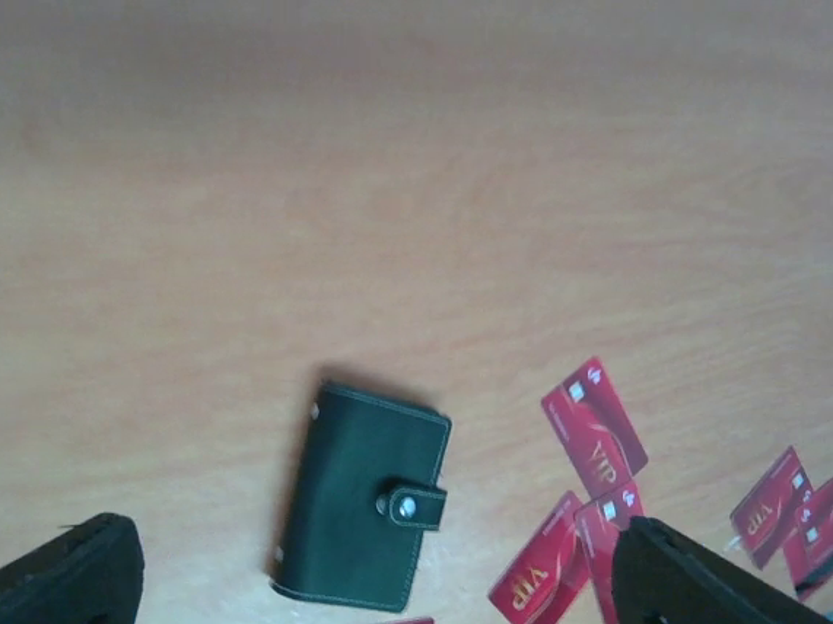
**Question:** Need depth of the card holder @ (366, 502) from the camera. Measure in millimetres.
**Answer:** Approximately 287 mm.

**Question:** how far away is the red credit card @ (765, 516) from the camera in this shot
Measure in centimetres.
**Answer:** Approximately 42.7 cm.

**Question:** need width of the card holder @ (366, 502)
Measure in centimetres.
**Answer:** Approximately 7.9 cm.

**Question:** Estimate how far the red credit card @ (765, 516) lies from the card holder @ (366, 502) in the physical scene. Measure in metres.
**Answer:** Approximately 0.334 m.

